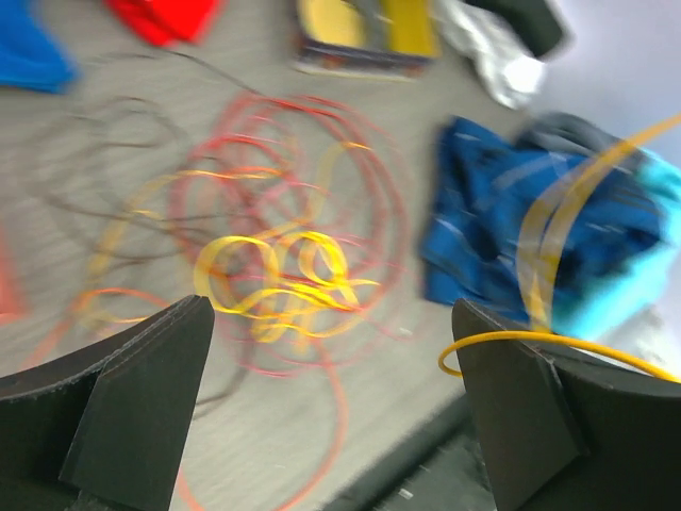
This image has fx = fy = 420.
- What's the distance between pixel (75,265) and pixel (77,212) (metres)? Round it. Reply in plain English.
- Roughly 0.05 m in a straight line.
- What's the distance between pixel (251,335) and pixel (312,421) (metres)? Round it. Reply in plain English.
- Roughly 0.11 m in a straight line.
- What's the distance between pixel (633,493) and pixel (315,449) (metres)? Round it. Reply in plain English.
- Roughly 0.39 m in a straight line.
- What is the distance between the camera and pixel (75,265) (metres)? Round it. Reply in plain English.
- It's roughly 0.36 m from the lens.
